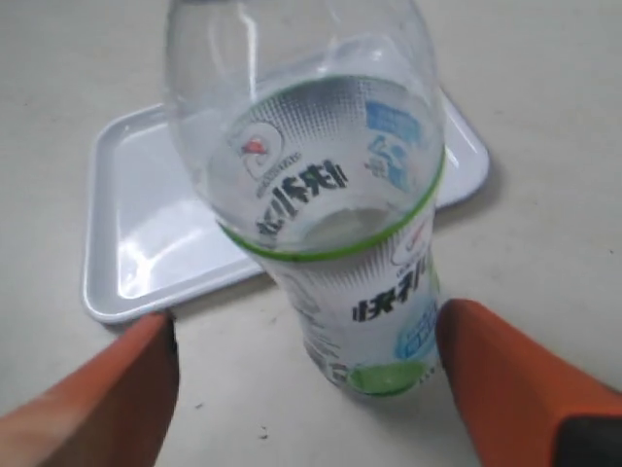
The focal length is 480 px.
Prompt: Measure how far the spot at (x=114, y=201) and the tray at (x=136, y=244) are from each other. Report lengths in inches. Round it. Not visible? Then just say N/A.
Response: roughly 2 inches

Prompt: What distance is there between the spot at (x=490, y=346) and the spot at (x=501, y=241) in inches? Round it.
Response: roughly 8 inches

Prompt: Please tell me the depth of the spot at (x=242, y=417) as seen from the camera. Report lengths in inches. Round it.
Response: roughly 10 inches

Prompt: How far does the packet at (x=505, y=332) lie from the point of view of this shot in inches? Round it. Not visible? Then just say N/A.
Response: N/A

